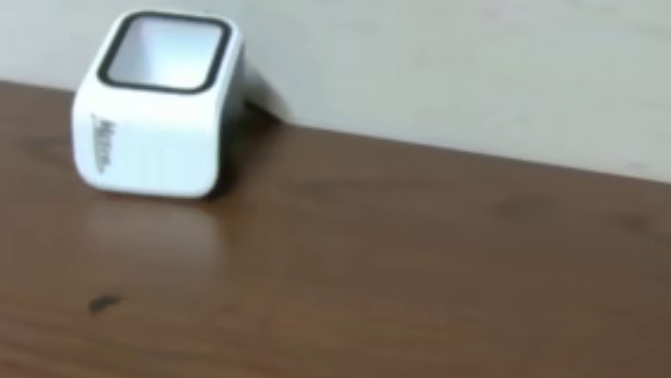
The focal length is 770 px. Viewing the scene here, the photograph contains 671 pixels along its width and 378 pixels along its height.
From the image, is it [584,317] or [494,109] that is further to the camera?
[494,109]

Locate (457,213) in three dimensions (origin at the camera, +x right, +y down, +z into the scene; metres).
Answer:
(0.082, 0.017, 0.509)

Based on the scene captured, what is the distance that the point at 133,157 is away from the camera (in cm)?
50.2

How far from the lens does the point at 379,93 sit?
0.60m

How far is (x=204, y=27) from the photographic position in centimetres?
54.8

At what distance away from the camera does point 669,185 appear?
1.853ft

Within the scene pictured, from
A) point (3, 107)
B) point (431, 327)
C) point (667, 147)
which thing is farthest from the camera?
point (3, 107)

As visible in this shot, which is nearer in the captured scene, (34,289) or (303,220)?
(34,289)

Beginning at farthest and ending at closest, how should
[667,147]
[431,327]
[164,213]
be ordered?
[667,147], [164,213], [431,327]

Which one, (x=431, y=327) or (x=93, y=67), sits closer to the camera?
(x=431, y=327)

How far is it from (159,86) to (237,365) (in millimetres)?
211

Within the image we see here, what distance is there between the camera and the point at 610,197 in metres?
0.54

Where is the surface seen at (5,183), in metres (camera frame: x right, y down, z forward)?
(-0.201, -0.001, 0.524)

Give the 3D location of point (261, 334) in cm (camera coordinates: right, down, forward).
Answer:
(-3.6, 7.3, 39.0)

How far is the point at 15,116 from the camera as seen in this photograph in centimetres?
61.7

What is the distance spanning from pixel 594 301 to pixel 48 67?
1.550 feet

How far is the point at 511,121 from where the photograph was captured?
58.1cm

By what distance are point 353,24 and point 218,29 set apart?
0.10m

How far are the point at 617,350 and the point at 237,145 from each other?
322mm

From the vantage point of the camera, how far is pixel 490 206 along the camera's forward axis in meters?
0.52

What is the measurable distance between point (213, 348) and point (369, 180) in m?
0.20

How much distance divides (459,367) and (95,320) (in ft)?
0.59

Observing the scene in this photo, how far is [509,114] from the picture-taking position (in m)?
0.58
